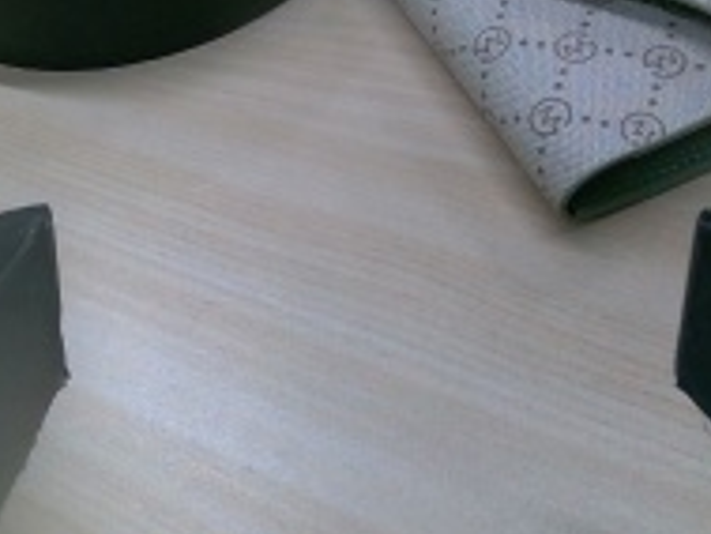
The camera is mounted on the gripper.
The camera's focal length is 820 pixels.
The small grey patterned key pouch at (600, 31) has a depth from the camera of 176 millimetres.
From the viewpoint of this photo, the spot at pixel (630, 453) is 149 millimetres away.
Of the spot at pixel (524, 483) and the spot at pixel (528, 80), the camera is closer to the spot at pixel (524, 483).
